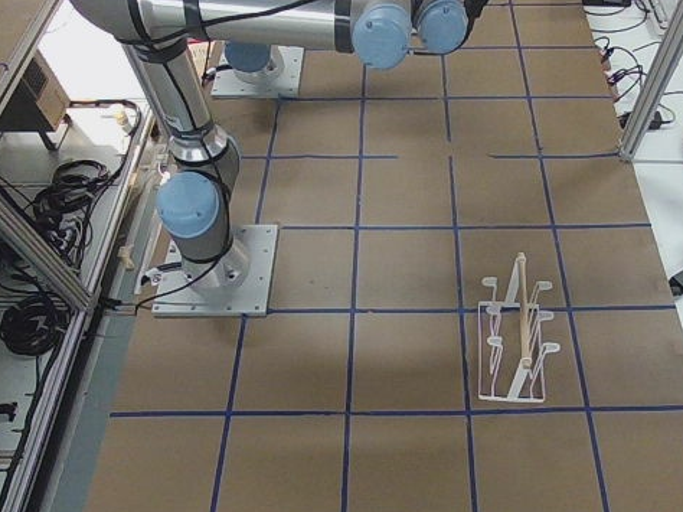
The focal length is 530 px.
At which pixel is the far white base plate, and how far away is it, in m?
(283, 75), 1.569 m
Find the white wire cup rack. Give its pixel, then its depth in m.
(510, 330), 1.146 m
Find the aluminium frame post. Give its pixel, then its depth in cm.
(650, 114), 127.6 cm
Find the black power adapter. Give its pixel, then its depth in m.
(679, 283), 1.272 m
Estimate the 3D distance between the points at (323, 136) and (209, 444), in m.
0.89
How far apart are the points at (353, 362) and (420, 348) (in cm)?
14.4
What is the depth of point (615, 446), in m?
1.03
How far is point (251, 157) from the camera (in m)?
1.42
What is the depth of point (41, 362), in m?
1.85
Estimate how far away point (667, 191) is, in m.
1.46
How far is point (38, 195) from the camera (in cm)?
221.3
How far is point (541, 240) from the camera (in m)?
1.27
